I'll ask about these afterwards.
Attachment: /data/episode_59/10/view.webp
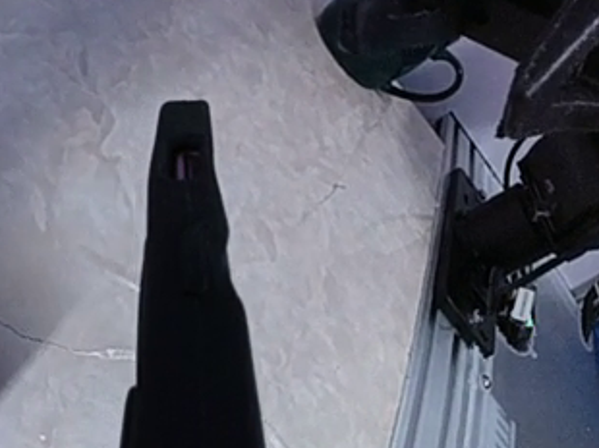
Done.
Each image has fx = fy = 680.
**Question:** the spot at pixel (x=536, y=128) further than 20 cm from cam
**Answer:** no

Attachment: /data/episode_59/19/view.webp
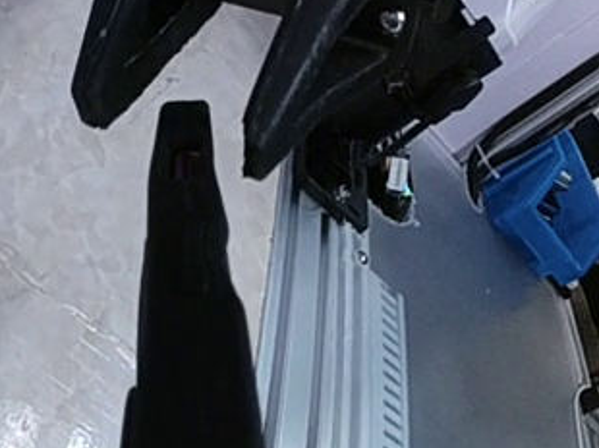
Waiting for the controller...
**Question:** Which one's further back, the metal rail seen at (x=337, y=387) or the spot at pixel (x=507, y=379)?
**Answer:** the spot at pixel (x=507, y=379)

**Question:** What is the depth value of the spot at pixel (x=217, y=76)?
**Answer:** about 44.9 cm

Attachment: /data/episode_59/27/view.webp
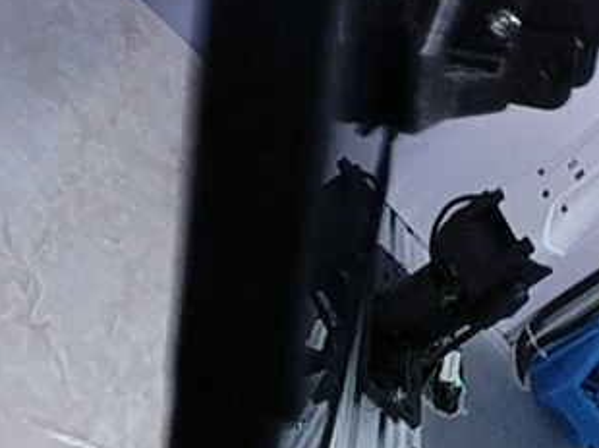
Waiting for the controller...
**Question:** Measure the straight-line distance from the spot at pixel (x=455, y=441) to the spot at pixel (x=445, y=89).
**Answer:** about 49.2 cm

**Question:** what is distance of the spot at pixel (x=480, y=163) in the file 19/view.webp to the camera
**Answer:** about 79.6 cm

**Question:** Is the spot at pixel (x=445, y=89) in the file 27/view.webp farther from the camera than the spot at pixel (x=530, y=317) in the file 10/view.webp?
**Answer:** no

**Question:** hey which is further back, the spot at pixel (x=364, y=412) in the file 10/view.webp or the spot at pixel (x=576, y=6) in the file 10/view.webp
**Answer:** the spot at pixel (x=364, y=412) in the file 10/view.webp

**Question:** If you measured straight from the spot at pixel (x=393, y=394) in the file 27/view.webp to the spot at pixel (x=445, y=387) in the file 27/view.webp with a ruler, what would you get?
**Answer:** about 11.3 cm

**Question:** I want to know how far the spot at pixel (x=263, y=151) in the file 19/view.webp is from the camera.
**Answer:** about 13.7 cm

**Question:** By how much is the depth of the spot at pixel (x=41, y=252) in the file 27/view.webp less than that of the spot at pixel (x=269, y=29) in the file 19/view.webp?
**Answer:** 23.3 cm

